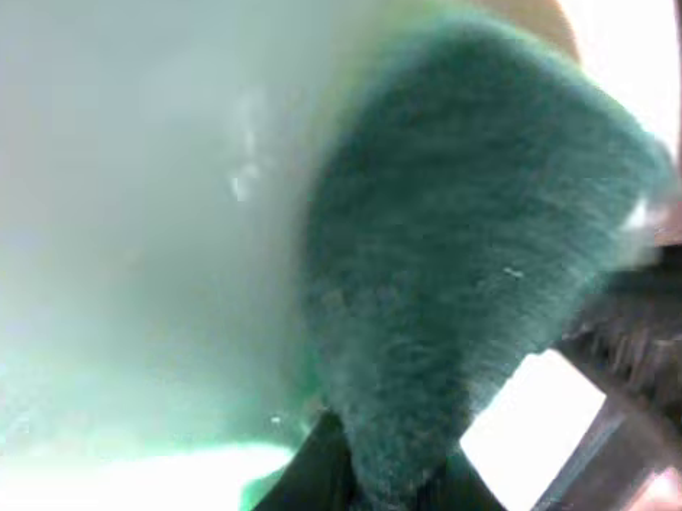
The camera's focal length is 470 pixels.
depth at the spot at pixel column 233, row 162 ... 3.0 inches
the spot at pixel column 249, row 232 camera range ... 3.2 inches
depth at the spot at pixel column 562, row 122 ... 3.7 inches
est. distance the spot at pixel column 233, row 162 to the spot at pixel column 562, row 122 ... 2.6 inches
